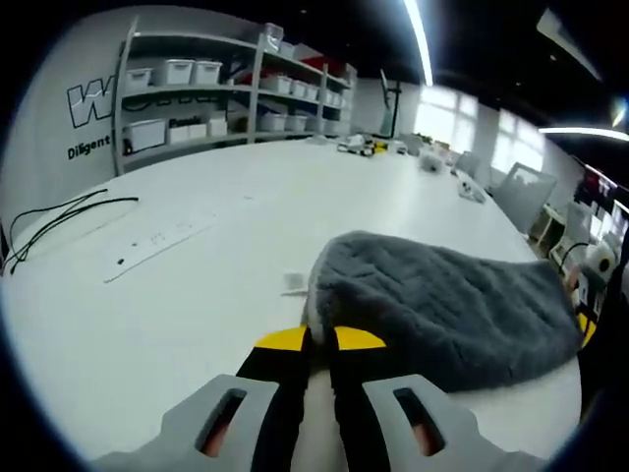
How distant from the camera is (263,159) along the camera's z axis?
0.634 meters

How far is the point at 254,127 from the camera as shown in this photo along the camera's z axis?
2113 millimetres

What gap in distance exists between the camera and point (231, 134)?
2.135 m

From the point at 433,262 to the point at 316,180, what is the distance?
362mm

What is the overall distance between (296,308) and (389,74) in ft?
21.151

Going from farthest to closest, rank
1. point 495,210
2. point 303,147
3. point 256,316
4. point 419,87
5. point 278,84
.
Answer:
1. point 419,87
2. point 278,84
3. point 303,147
4. point 495,210
5. point 256,316

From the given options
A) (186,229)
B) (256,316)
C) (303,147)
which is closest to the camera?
(256,316)

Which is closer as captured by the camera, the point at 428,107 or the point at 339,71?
the point at 339,71

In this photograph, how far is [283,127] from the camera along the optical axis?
276.4cm

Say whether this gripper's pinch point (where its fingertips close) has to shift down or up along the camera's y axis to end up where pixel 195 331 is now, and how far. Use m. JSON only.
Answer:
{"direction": "down", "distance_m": 0.021}

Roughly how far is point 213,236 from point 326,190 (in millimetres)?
252

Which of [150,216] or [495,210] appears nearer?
[150,216]

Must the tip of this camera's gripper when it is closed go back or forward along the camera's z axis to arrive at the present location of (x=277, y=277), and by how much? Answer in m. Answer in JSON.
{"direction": "forward", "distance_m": 0.064}

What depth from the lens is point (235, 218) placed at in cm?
27.5

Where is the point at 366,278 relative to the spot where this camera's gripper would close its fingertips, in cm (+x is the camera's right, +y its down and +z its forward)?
(3.7, -1.9, 2.1)

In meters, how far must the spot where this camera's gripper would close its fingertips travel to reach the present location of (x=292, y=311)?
0.039

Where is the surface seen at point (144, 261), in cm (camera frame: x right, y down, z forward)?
(-19.4, 2.9, 17.3)

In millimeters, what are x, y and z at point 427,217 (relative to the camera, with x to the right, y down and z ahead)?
(208, -33, 359)

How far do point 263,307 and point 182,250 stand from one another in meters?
0.127

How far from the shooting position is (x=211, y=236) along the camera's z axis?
23.2cm

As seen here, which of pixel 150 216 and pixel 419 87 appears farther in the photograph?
pixel 419 87

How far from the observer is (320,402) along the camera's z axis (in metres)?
0.096

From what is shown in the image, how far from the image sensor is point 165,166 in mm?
540

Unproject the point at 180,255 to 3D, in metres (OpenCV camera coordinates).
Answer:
(-0.152, 0.022, 0.194)

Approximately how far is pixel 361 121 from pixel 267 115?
3.630 meters

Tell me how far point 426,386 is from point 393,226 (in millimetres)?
277

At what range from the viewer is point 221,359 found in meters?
0.110
